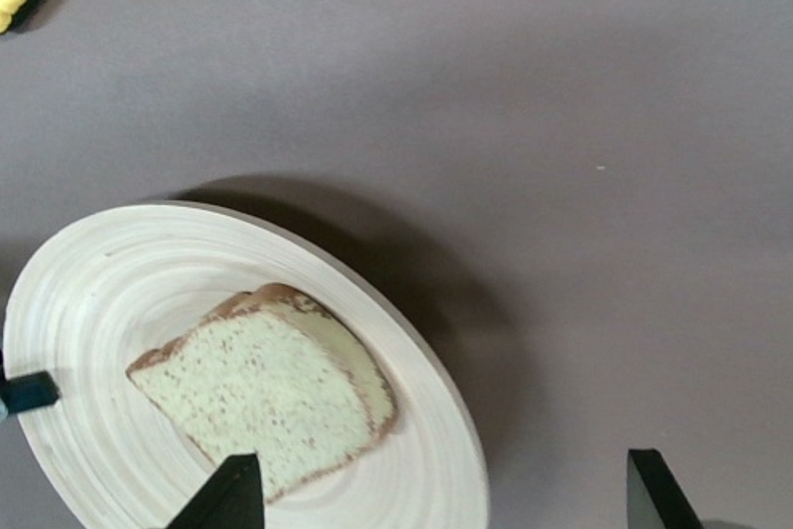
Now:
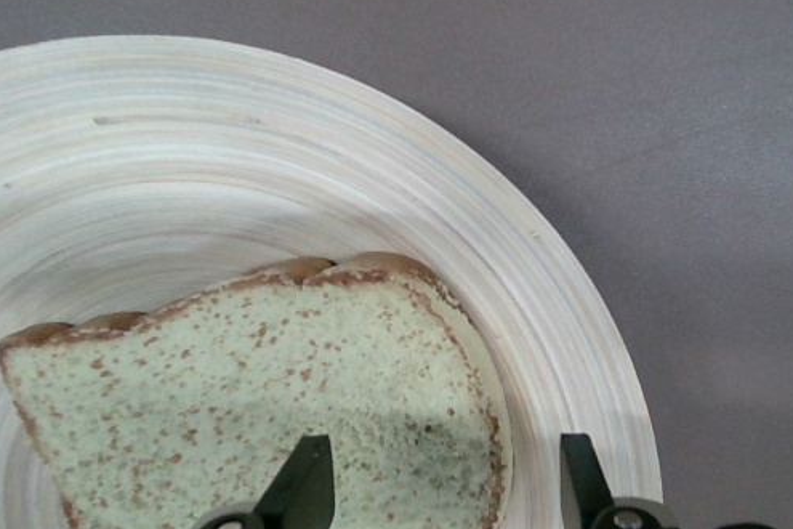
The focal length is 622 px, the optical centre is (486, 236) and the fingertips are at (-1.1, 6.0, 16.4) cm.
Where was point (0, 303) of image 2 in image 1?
[124, 347]
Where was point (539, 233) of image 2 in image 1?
[324, 259]
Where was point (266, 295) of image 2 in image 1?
[216, 326]
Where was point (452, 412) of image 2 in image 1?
[326, 371]
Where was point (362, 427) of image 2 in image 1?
[291, 384]
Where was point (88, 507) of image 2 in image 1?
[200, 438]
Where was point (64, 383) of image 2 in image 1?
[159, 384]
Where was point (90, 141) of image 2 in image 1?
[110, 264]
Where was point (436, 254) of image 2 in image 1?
[290, 278]
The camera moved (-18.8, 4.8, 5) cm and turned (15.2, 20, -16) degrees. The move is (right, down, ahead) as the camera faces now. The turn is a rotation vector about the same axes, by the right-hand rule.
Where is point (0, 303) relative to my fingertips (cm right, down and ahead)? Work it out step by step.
In image 1: (124, 347)
Lens distortion: small
With the camera's turn undone = (124, 347) rotated by (-15.2, -20, 16) degrees = (-370, 410)
Shift in x = -370 - 0 = -370 px
Pixels from centre = -370 - 486 = -856 px
Depth = (focal length · move right - pixels from centre · move ahead) / shift = (622 · (-18.8) - (-856) · 5) / (-370) = (-11693.6 - (-4280)) / (-370) = -7413.6 / (-370) = 20.0 cm
Right of the camera ≈ -15.8 cm
Down from the camera ≈ 2.2 cm
From the fingertips = (right, down, depth) - fingertips = (-15.8, 2.2, 20.0) - (-1.1, 6.0, 16.4) = (-14.7, -3.8, 3.6) cm
If I closed now, would that point be between the fingertips? no
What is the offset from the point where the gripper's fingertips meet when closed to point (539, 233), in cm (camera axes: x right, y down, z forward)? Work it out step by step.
In image 1: (324, 259)
Lens distortion: small
With the camera's turn undone = (324, 259) rotated by (-15.2, -20, 16) degrees = (20, 357)
Shift in x = 20 - 539 = -519 px
Pixels from centre = 20 - 486 = -466 px
Depth = (focal length · move right - pixels from centre · move ahead) / shift = (622 · (-18.8) - (-466) · 5) / (-519) = (-11693.6 - (-2330)) / (-519) = -9363.6 / (-519) = 18.0 cm
Right of the camera = (x - centre x) · depth / focal length = (539 - 486) · 18.0 / 622 = 1.5 cm
Down from the camera = (y - centre y) · depth / focal length = (233 - 236) · 18.0 / 622 = -0.1 cm
From the fingertips = (right, down, depth) - fingertips = (1.5, -0.1, 18.0) - (-1.1, 6.0, 16.4) = (2.6, -6.1, 1.6) cm
If I closed now, would that point be between the fingertips? no
